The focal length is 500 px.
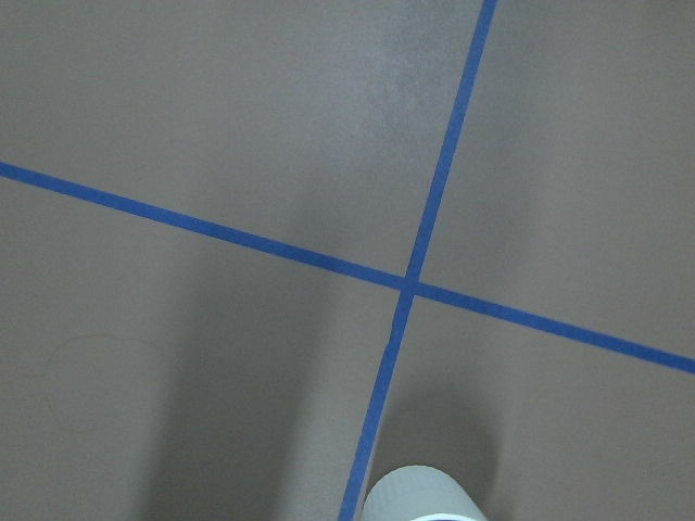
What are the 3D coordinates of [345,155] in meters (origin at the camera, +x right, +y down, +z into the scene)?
(-0.002, -0.076, 0.368)

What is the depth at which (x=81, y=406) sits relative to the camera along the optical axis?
34.4cm

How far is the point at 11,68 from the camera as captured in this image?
0.37 metres

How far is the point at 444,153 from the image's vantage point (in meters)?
0.37

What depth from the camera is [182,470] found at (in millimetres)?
341

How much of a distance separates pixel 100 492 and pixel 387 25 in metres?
0.39

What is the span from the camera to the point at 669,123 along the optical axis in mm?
375

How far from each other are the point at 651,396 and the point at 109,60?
462 mm

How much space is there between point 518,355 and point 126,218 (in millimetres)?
295

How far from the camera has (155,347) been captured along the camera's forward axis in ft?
1.15

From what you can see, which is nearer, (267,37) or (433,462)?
(433,462)

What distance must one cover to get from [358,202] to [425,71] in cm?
11.2

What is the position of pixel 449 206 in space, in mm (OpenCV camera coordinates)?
(73, -38, 365)

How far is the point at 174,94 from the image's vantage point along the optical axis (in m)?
0.37

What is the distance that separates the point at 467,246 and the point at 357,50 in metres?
0.17

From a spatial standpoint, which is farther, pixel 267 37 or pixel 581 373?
pixel 267 37

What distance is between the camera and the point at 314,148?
1.207ft

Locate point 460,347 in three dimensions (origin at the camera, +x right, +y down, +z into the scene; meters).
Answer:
(0.079, 0.063, 0.354)

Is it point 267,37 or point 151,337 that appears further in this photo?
point 267,37

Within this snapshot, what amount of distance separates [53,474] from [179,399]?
97mm

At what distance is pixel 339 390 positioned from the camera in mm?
349
